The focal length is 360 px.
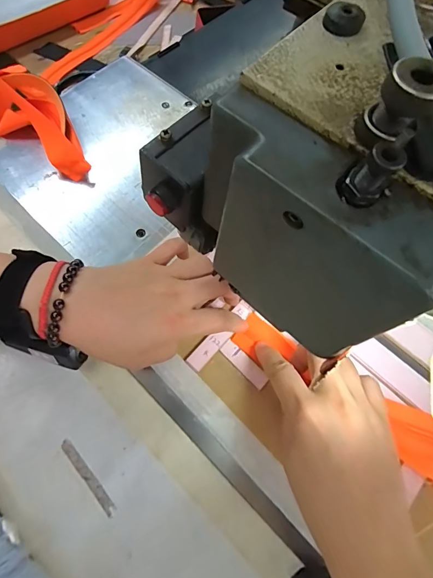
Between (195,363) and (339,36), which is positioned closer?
(339,36)

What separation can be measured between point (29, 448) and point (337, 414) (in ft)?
0.768

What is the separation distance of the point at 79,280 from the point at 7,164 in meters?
0.228

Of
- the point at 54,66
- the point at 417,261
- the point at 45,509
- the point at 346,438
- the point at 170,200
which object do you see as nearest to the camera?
the point at 417,261

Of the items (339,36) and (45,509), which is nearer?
(339,36)

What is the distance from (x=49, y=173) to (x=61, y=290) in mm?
206

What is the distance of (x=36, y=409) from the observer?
0.985 feet

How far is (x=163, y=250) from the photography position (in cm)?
29.5

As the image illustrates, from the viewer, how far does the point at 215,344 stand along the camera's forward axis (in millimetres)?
335

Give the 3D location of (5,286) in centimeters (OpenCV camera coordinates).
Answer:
(-14.7, -0.3, 23.5)

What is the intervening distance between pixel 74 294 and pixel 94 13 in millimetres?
638

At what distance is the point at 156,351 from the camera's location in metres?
0.283

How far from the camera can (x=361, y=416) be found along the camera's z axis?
263 mm

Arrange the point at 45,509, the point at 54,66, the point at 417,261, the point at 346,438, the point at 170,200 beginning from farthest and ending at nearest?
the point at 54,66
the point at 45,509
the point at 346,438
the point at 170,200
the point at 417,261

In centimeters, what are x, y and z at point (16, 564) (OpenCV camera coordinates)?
(-12.8, 17.0, 24.1)

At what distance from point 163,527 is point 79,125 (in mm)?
408

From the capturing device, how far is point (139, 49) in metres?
0.572

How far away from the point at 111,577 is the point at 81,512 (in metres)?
0.044

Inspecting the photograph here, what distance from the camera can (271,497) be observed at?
0.304 m

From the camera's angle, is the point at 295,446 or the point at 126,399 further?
the point at 126,399

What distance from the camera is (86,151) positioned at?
1.293ft

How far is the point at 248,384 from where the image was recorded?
0.332 meters

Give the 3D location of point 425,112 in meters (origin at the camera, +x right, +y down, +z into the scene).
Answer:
(0.063, -0.055, 0.111)
